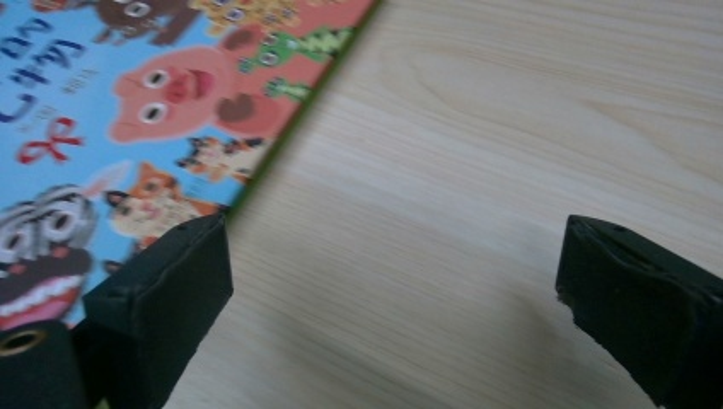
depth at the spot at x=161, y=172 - 14.0 cm
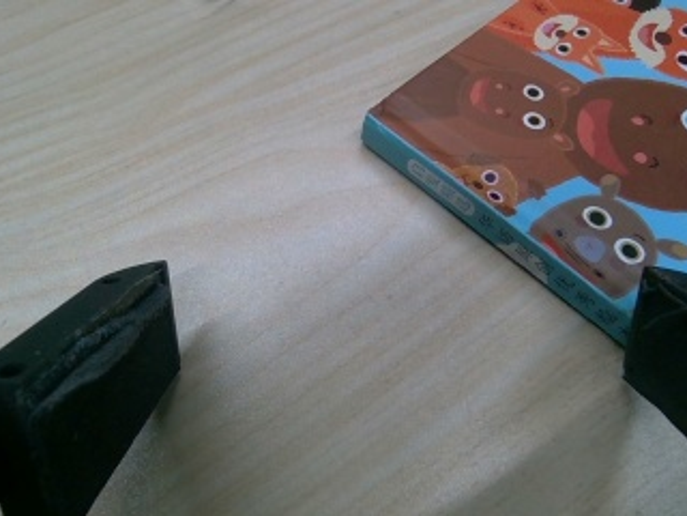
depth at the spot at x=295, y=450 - 9.1 cm
